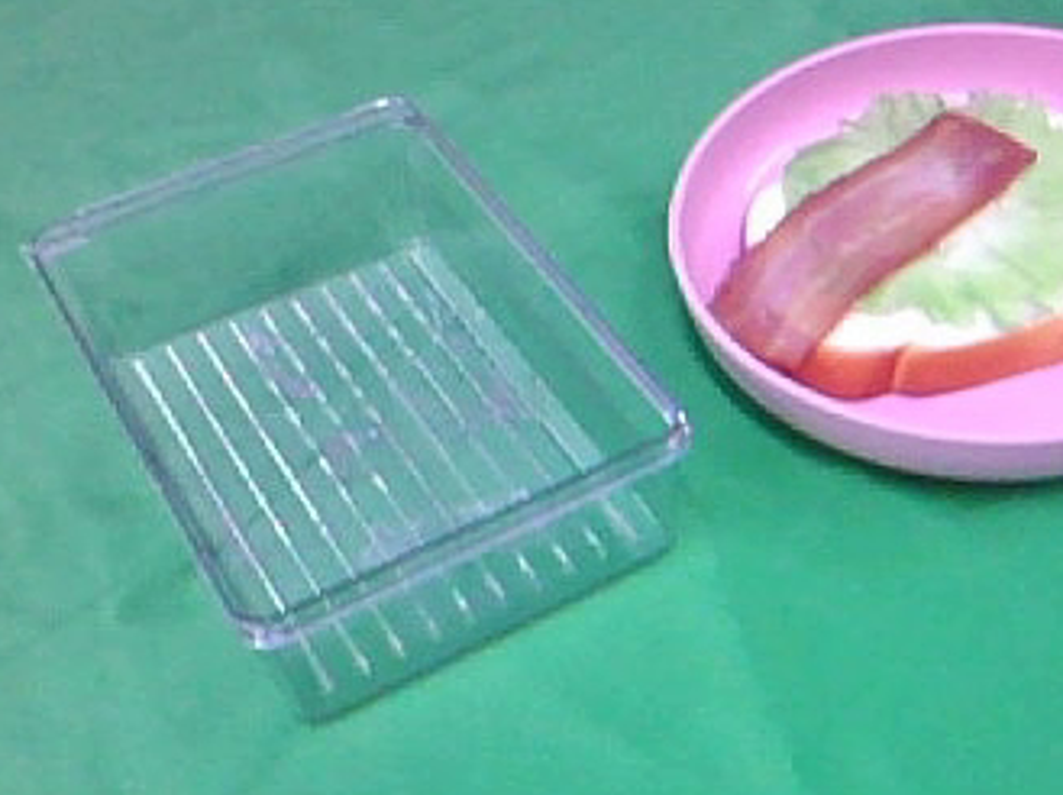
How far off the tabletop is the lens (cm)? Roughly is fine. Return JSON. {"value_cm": 36}
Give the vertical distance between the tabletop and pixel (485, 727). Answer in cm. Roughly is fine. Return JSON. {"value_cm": 0}
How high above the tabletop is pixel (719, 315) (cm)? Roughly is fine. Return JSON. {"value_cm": 2}
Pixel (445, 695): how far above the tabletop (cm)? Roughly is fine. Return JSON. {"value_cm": 0}
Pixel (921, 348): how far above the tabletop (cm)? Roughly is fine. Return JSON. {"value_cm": 2}
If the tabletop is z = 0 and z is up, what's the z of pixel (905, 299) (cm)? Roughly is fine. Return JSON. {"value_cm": 3}
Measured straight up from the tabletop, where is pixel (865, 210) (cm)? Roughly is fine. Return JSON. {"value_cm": 3}
